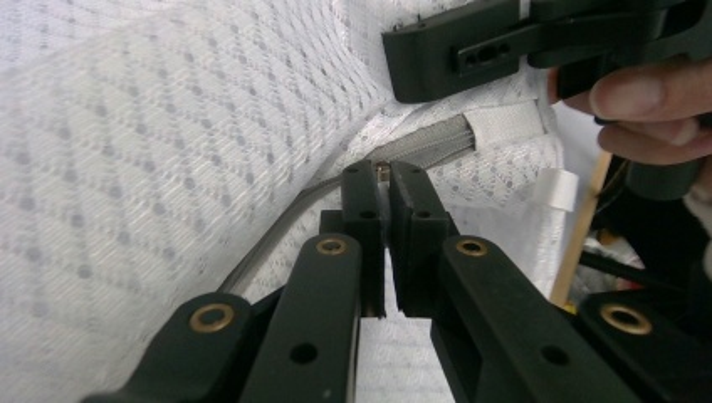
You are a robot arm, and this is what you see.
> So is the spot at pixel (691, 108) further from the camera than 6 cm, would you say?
Yes
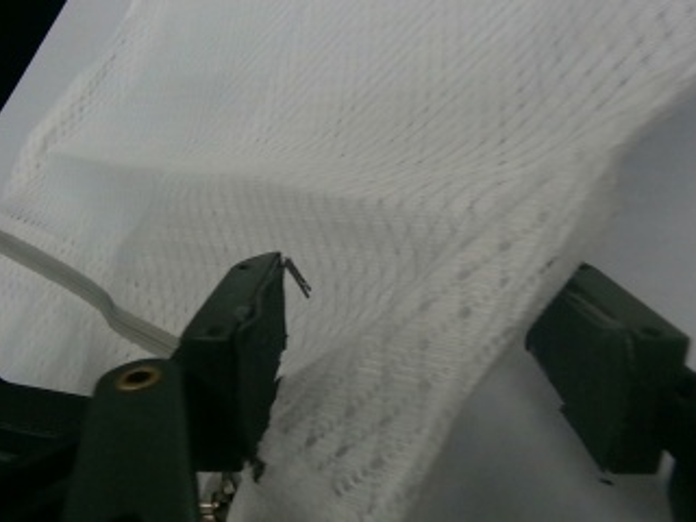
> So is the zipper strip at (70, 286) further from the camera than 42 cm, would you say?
No
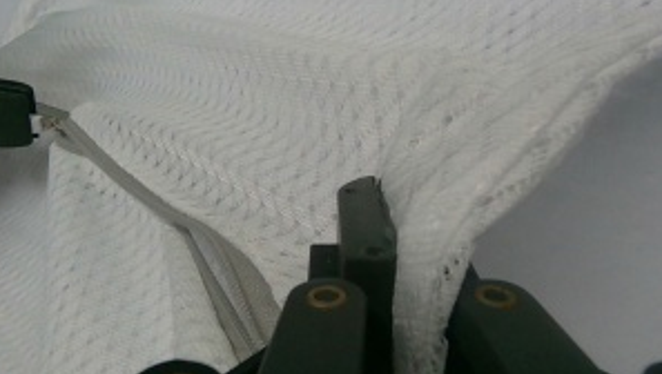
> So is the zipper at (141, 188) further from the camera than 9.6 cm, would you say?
Yes
